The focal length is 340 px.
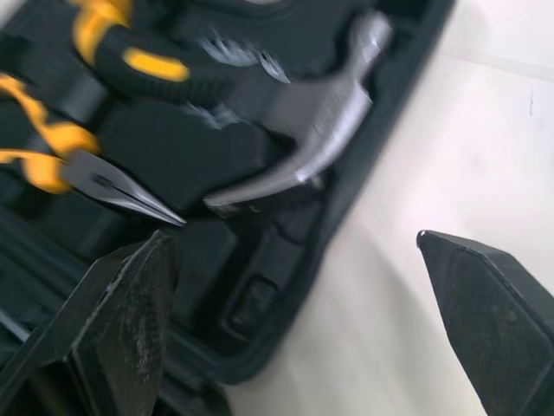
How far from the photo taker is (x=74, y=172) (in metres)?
0.162

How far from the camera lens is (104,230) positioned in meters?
0.152

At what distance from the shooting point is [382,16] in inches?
6.23

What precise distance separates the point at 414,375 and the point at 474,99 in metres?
0.126

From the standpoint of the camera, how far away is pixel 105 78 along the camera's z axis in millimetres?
184

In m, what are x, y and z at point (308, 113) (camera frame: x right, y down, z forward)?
(0.014, -0.040, 0.146)

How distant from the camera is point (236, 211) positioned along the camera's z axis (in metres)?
0.143

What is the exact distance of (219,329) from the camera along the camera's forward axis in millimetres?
126

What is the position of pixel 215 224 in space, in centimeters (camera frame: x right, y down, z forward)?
(-2.5, 0.7, 14.2)

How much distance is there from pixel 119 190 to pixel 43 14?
5.89 inches

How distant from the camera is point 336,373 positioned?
13.1cm

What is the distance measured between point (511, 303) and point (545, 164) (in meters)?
0.113

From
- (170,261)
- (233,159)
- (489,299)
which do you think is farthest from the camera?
(233,159)

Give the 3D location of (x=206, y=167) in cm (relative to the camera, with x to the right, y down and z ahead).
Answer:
(-3.0, -1.7, 14.9)

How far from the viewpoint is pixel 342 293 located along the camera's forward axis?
141mm

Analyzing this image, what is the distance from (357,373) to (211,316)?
0.060 metres

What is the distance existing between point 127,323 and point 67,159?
13.4 centimetres

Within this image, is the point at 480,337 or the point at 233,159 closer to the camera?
the point at 480,337

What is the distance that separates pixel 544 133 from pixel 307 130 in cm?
10.5

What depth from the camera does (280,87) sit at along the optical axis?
155 millimetres

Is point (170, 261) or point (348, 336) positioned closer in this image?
point (170, 261)

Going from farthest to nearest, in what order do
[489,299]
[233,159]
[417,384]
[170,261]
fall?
[233,159] → [417,384] → [170,261] → [489,299]

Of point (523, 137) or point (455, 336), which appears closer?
point (455, 336)
